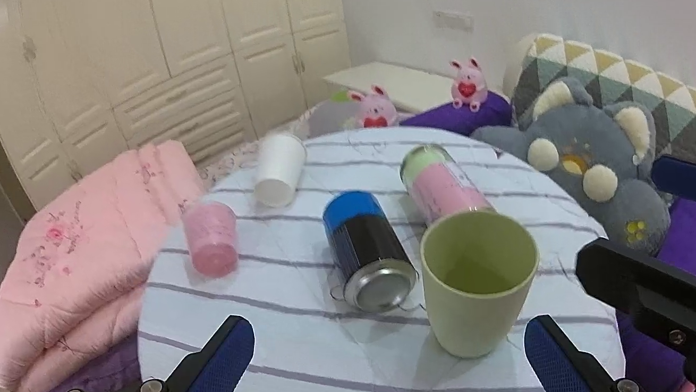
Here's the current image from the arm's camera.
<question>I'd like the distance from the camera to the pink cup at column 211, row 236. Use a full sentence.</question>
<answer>In this image, the depth of the pink cup at column 211, row 236 is roughly 31.4 cm.</answer>
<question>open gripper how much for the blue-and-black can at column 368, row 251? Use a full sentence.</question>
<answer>To grasp the blue-and-black can at column 368, row 251, the gripper must open about 5.6 cm.</answer>
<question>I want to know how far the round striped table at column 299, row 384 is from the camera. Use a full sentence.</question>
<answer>The round striped table at column 299, row 384 lies at roughly 23.7 cm from the camera.</answer>
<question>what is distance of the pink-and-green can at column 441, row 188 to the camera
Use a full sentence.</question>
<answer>Along the camera's viewing axis, the pink-and-green can at column 441, row 188 is 31.8 cm out.</answer>
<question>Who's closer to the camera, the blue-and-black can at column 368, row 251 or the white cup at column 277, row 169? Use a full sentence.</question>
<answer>Between the white cup at column 277, row 169 and the blue-and-black can at column 368, row 251, the nearer to the camera turns out to be the blue-and-black can.</answer>
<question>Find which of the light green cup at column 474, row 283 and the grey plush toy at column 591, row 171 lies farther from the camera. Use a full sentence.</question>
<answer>Of the light green cup at column 474, row 283 and the grey plush toy at column 591, row 171, the one farther from the camera is the grey plush toy.</answer>
